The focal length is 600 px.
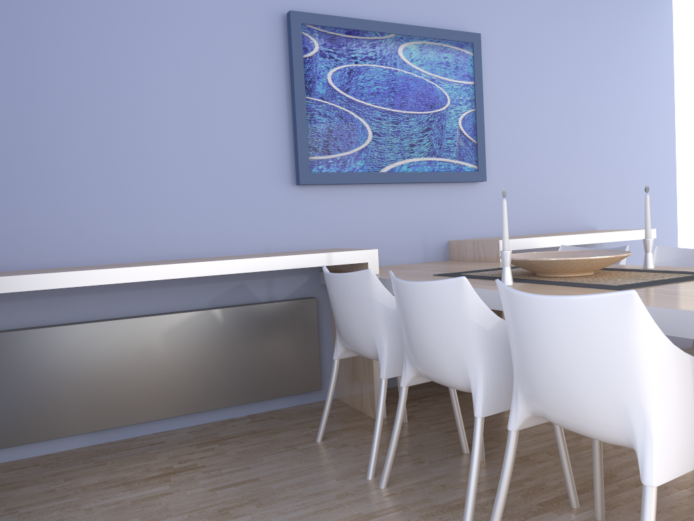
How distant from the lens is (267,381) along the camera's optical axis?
3112 mm

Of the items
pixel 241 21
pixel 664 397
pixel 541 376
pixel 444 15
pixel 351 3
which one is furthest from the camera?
pixel 444 15

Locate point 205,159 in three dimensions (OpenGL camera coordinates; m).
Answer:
(-0.71, 0.51, -3.02)

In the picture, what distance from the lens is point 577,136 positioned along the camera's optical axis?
4171 millimetres

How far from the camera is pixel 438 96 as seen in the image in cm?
356

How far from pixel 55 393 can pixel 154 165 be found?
1136 mm

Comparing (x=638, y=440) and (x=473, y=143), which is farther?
(x=473, y=143)

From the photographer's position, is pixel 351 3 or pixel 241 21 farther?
pixel 351 3

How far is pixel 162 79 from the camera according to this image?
115 inches

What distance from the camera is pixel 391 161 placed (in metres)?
3.42

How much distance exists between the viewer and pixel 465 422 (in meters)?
2.85

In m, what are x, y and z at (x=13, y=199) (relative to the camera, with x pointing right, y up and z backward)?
(-1.47, 0.27, -2.65)

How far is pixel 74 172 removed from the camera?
9.03 ft

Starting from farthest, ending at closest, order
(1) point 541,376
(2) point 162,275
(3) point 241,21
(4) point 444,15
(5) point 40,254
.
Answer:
(4) point 444,15 → (3) point 241,21 → (5) point 40,254 → (2) point 162,275 → (1) point 541,376

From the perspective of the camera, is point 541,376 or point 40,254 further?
point 40,254

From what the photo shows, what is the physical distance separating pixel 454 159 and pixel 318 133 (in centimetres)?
90

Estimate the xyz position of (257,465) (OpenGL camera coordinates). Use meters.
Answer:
(-0.37, -0.84, -2.47)

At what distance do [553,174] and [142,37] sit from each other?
2708 mm

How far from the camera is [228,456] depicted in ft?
8.47

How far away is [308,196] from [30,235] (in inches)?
53.6

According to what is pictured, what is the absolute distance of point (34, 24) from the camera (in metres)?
2.67

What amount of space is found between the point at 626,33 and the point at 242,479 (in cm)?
403

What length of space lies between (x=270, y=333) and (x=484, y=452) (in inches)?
48.2
